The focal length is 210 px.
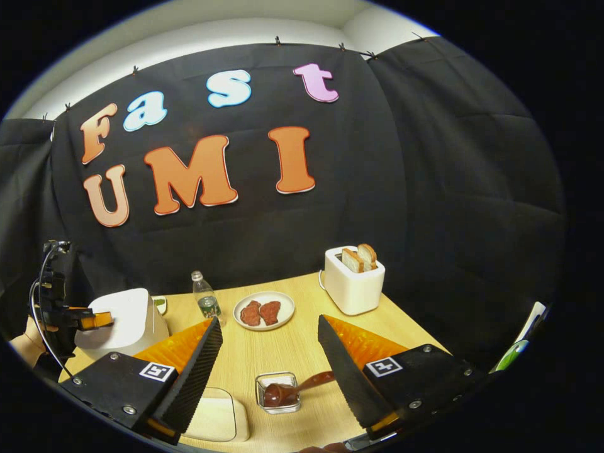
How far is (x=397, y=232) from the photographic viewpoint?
90.0 centimetres

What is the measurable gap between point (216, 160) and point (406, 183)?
82.5cm

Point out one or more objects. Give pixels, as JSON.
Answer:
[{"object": "chopstick holder", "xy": [277, 392]}]

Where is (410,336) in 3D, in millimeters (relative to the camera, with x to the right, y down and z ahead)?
(303, 315, 402)

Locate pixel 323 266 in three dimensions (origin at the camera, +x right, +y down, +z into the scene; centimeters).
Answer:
(9.5, 19.4, 85.9)

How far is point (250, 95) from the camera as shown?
605mm

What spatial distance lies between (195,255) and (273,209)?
14.74 inches

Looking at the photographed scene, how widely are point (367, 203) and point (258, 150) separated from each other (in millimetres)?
500

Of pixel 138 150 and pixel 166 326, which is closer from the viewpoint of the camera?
pixel 166 326

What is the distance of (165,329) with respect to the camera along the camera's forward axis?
0.400 metres

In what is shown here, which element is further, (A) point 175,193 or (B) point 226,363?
(A) point 175,193

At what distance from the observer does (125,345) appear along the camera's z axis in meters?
0.184

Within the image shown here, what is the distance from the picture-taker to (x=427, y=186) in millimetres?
747

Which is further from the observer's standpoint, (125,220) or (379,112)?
(379,112)

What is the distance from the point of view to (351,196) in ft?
2.630

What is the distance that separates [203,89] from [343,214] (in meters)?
0.811

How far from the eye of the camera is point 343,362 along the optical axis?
0.084m

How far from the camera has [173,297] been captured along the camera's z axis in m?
0.665
